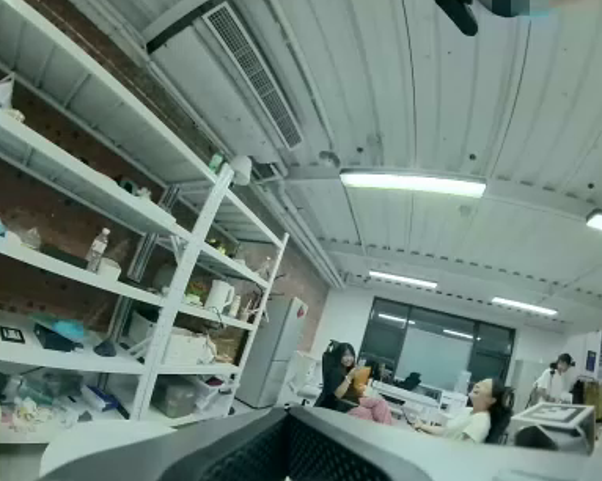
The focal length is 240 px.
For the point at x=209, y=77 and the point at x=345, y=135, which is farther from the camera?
point at x=345, y=135
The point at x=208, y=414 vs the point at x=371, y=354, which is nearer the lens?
point at x=208, y=414
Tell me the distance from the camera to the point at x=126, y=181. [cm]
105
